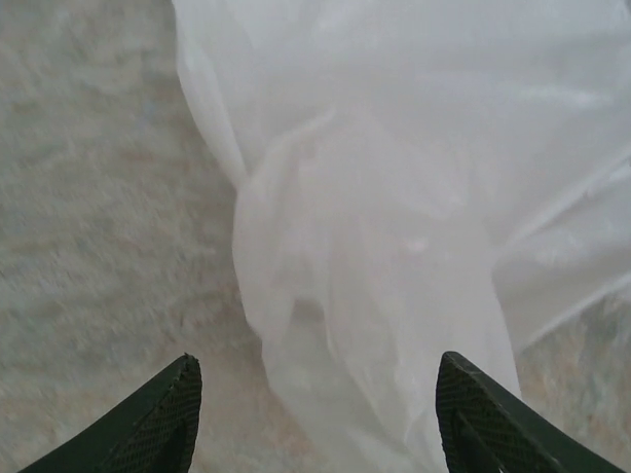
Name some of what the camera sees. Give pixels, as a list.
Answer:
- film (398, 193)

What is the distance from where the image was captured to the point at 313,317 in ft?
0.773

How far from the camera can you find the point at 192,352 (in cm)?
21.4

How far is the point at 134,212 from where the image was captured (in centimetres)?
24.0

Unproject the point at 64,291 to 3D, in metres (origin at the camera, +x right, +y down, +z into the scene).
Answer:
(-0.133, 0.029, 0.211)

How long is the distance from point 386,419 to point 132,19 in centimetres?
33.2

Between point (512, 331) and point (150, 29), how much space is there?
1.119ft

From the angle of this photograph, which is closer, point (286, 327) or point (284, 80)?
point (286, 327)

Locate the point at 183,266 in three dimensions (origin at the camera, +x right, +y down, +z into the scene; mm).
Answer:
(-77, 18, 233)

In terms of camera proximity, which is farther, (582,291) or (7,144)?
(582,291)

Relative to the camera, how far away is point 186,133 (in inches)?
10.73

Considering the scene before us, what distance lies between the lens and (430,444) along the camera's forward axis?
0.216 m

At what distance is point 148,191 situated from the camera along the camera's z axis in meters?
0.248

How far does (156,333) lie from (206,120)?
0.146m

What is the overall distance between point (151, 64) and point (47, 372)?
21.5cm

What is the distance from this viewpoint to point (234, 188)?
26.3cm

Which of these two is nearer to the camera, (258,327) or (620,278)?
(258,327)

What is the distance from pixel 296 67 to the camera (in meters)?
0.304
